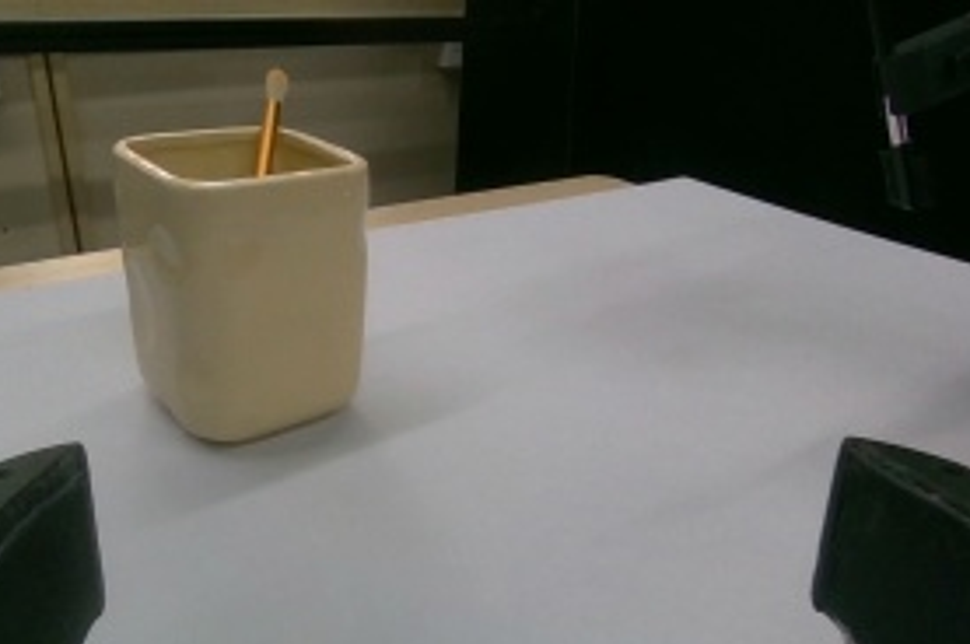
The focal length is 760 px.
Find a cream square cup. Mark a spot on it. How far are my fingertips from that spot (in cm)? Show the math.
Where the fingertips would meet: pixel (453, 463), depth ≈ 11.2 cm
Cream square cup: pixel (243, 243), depth ≈ 26.7 cm
Ahead = object depth − fingertip depth = 26.7 − 11.2 = 15.5 cm
Right of the fingertips ≈ -5.9 cm
Down from the fingertips ≈ -6.9 cm
Straight-line distance = √(ahead² + right² + down²) = √(15.5² + (-5.9)² + (-6.9)²) = 18.0 cm
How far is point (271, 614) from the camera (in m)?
0.239
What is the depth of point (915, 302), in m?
0.487
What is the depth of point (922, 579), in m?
0.070
